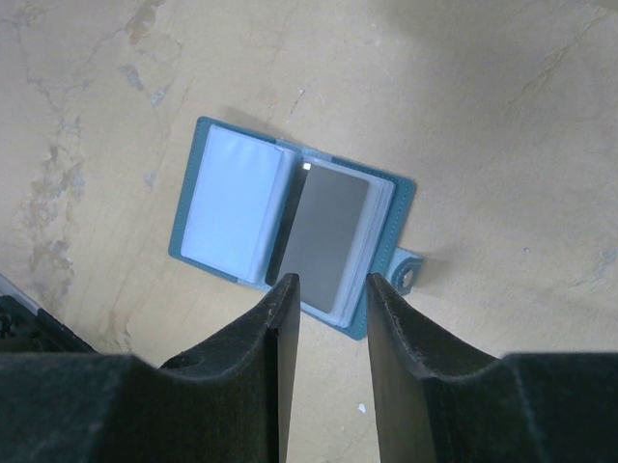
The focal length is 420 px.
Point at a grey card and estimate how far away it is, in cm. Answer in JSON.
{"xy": [335, 192], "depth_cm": 25.8}
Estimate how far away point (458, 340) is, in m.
0.087
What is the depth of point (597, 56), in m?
0.198
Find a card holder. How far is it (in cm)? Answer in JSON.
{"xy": [247, 236], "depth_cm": 28.1}
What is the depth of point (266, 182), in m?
0.275
